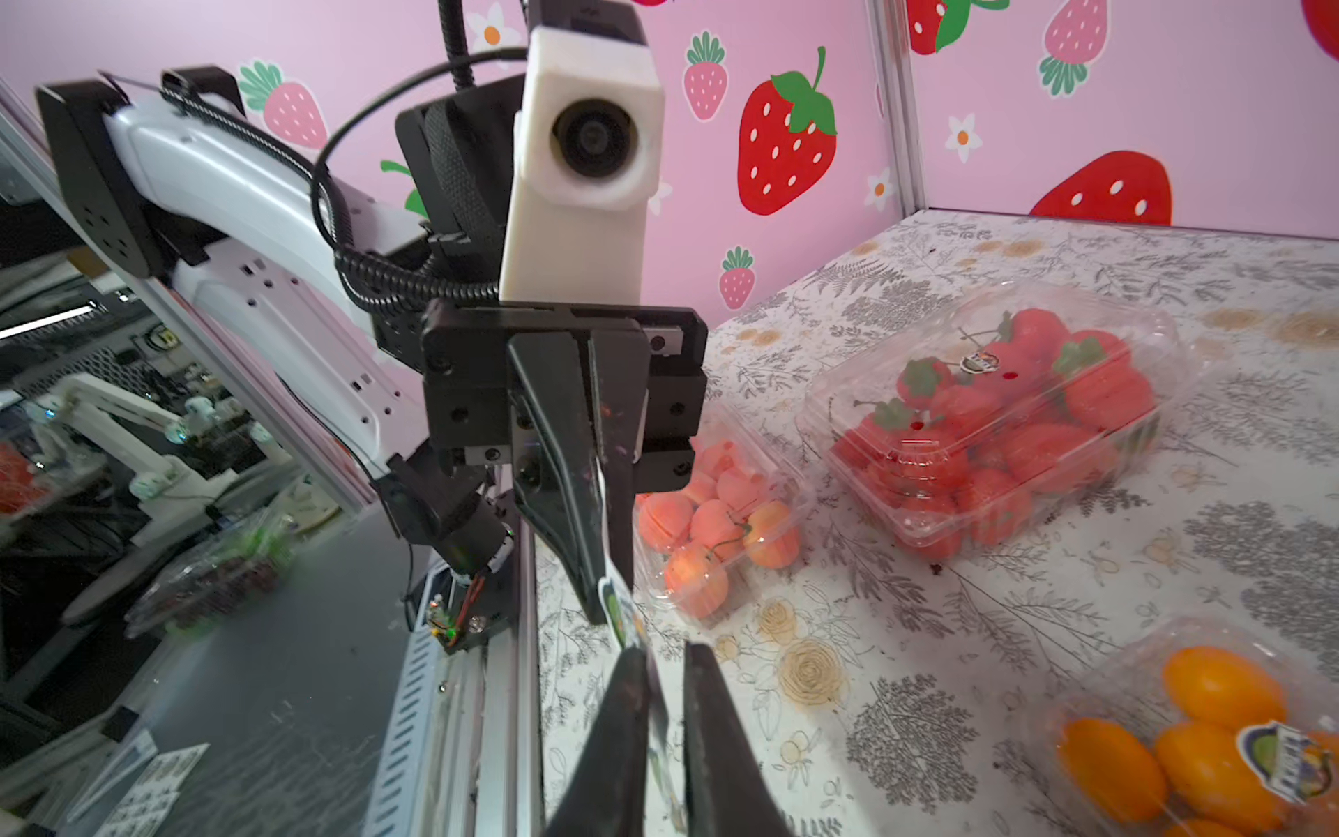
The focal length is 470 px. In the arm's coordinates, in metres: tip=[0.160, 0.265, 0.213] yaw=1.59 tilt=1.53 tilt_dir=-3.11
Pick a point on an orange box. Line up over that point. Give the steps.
Orange box: at (1196, 725)
Where the gripper would land: below the image
Error right in the image ≈ 0.159 m
Error up in the image ≈ 0.048 m
Image right, in the arm's axes = (cos(yaw), sin(yaw)) = (cos(1.59), sin(1.59)) = (-0.019, 1.000)
Image up, in the arm's axes = (-sin(yaw), cos(yaw)) = (-1.000, -0.019)
Move = error right × image right + error up × image up = 0.159 × (-0.019, 1.000) + 0.048 × (-1.000, -0.019) = (-0.051, 0.158) m
Goal = tip + move = (0.160, 0.265) + (-0.051, 0.158) = (0.109, 0.423) m
Distance to move = √((-0.051)² + 0.158²) = 0.166 m
Lined up already (within 0.02 m)? 0.166 ≥ 0.02, so no
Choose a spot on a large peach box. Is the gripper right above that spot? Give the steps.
Large peach box: at (716, 522)
Where the gripper would land: below the image
Error right in the image ≈ -0.017 m
Error up in the image ≈ 0.204 m
Image right, in the arm's axes = (cos(yaw), sin(yaw)) = (cos(1.59), sin(1.59)) = (-0.019, 1.000)
Image up, in the arm's axes = (-sin(yaw), cos(yaw)) = (-1.000, -0.019)
Move = error right × image right + error up × image up = -0.017 × (-0.019, 1.000) + 0.204 × (-1.000, -0.019) = (-0.204, -0.021) m
Goal = tip + move = (0.160, 0.265) + (-0.204, -0.021) = (-0.044, 0.244) m
Distance to move = √((-0.204)² + (-0.021)²) = 0.205 m
Lined up (within 0.02 m)? 0.205 ≥ 0.02, so no
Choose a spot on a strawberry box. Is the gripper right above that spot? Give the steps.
Strawberry box: at (999, 435)
Where the gripper would land: below the image
Error right in the image ≈ 0.172 m
Error up in the image ≈ 0.193 m
Image right, in the arm's axes = (cos(yaw), sin(yaw)) = (cos(1.59), sin(1.59)) = (-0.019, 1.000)
Image up, in the arm's axes = (-sin(yaw), cos(yaw)) = (-1.000, -0.019)
Move = error right × image right + error up × image up = 0.172 × (-0.019, 1.000) + 0.193 × (-1.000, -0.019) = (-0.196, 0.168) m
Goal = tip + move = (0.160, 0.265) + (-0.196, 0.168) = (-0.036, 0.433) m
Distance to move = √((-0.196)² + 0.168²) = 0.258 m
Lined up (within 0.02 m)? 0.258 ≥ 0.02, so no
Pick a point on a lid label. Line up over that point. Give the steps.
Lid label: at (978, 362)
Where the gripper would land: below the image
Error right in the image ≈ 0.178 m
Error up in the image ≈ 0.225 m
Image right, in the arm's axes = (cos(yaw), sin(yaw)) = (cos(1.59), sin(1.59)) = (-0.019, 1.000)
Image up, in the arm's axes = (-sin(yaw), cos(yaw)) = (-1.000, -0.019)
Move = error right × image right + error up × image up = 0.178 × (-0.019, 1.000) + 0.225 × (-1.000, -0.019) = (-0.228, 0.174) m
Goal = tip + move = (0.160, 0.265) + (-0.228, 0.174) = (-0.068, 0.439) m
Distance to move = √((-0.228)² + 0.174²) = 0.287 m
Lined up already (within 0.02 m)? 0.287 ≥ 0.02, so no
